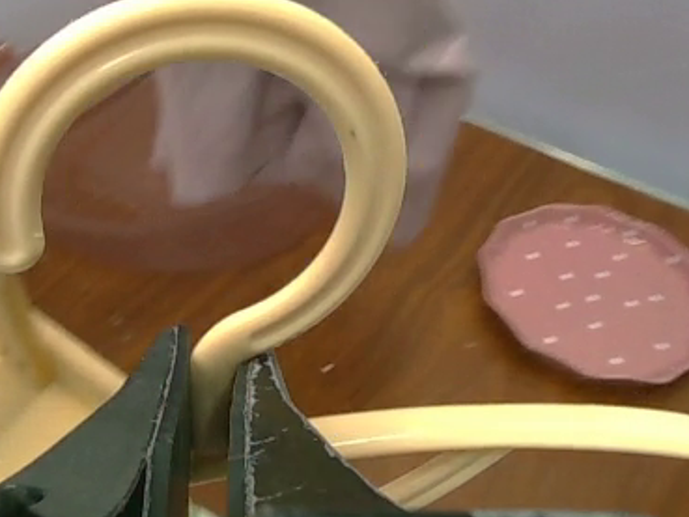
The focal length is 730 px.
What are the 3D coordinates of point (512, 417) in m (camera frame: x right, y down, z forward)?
(0.036, 0.034, 0.164)

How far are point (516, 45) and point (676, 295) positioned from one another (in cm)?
32.0

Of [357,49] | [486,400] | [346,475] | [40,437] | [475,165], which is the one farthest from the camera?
[475,165]

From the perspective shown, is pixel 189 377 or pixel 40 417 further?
pixel 40 417

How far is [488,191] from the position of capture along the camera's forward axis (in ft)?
2.459

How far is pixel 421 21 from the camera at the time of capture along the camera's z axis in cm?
40.0

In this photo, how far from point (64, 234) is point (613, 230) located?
1.622 ft

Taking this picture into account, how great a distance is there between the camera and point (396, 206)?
0.117 m

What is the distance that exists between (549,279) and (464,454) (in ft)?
1.709

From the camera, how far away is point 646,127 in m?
0.789

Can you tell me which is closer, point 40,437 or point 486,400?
point 40,437

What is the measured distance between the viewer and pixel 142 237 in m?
0.551

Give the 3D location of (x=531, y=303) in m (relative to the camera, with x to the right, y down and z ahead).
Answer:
(0.156, 0.037, 0.640)

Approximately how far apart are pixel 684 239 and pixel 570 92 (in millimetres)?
199

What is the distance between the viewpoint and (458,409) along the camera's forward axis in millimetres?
162

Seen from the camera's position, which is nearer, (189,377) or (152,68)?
(152,68)

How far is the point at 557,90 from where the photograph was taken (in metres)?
0.818

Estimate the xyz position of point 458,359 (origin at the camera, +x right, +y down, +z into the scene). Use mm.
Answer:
(90, 81, 603)

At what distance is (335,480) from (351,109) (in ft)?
0.174

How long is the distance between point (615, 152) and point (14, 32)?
651 mm

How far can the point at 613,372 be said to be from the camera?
1.955 feet

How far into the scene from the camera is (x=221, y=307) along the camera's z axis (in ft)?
2.025

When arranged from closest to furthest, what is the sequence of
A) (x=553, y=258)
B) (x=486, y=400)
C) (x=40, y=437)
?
(x=40, y=437)
(x=486, y=400)
(x=553, y=258)
